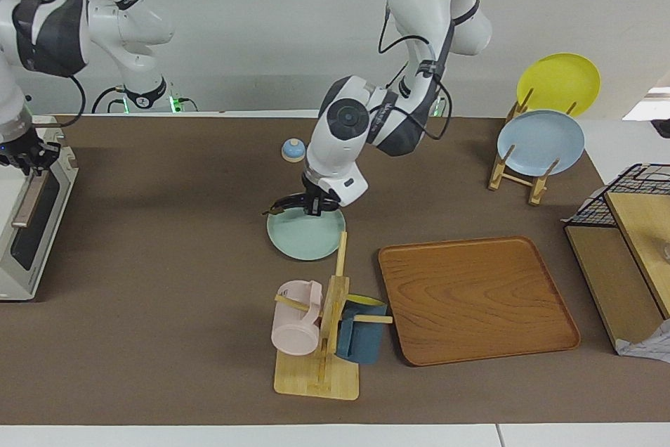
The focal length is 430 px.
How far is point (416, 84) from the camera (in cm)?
75.7
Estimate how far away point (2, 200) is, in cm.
81.1
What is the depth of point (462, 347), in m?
0.863
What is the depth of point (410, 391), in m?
0.821
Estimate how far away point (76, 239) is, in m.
0.998
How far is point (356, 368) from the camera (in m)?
0.833
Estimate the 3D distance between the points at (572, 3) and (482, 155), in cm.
98.6
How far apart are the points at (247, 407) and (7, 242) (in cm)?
53.2
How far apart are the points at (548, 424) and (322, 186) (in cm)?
60.3
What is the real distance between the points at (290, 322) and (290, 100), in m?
1.484
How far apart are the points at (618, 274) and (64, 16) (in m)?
1.180
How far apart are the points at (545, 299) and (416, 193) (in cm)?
36.2
